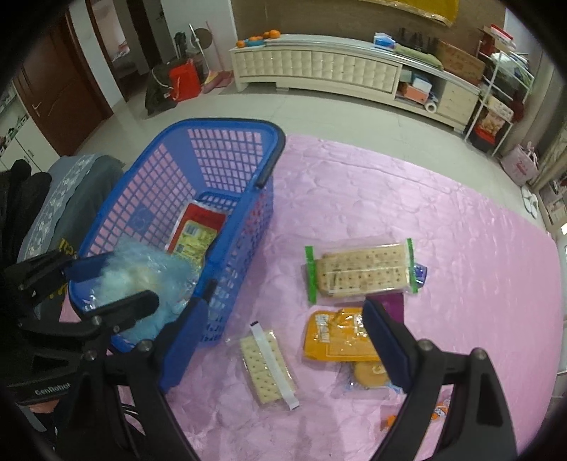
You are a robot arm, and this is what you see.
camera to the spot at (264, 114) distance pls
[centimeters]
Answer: It's 115 centimeters away.
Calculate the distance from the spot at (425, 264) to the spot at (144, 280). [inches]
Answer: ~12 inches
